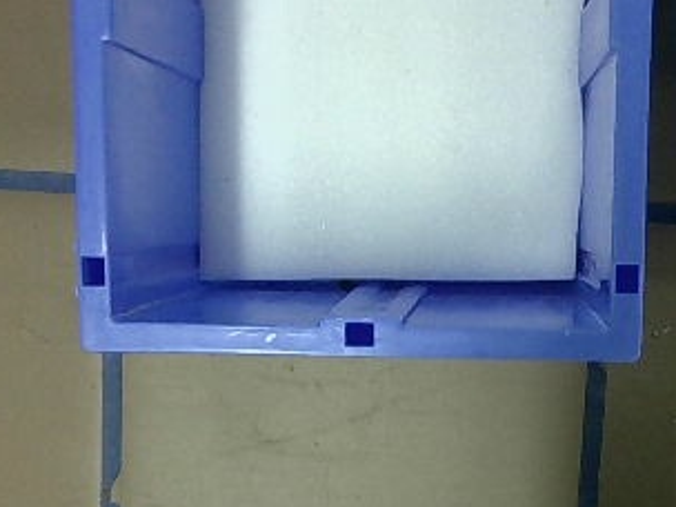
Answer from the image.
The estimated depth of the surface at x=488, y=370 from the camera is 49.6 centimetres.
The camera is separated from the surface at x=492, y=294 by 46.4 centimetres.
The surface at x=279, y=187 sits 46.9 centimetres from the camera.
